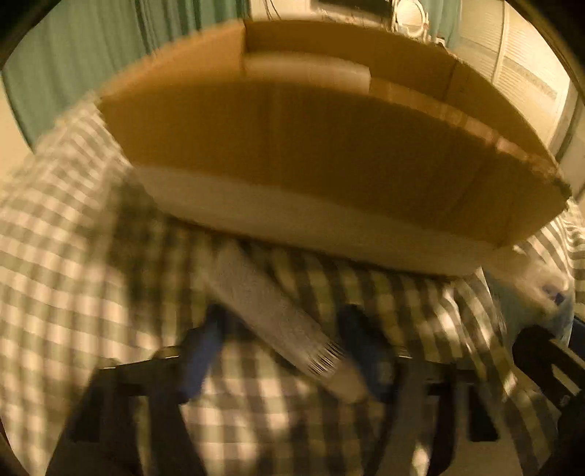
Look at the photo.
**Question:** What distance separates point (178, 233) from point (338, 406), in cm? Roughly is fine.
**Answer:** roughly 14 cm

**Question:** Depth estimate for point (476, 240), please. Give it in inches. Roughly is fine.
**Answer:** roughly 3 in

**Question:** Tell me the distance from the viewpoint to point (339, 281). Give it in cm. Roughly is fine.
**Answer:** roughly 12 cm

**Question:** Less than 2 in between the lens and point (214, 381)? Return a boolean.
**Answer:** false

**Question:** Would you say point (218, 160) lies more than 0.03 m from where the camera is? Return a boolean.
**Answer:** true

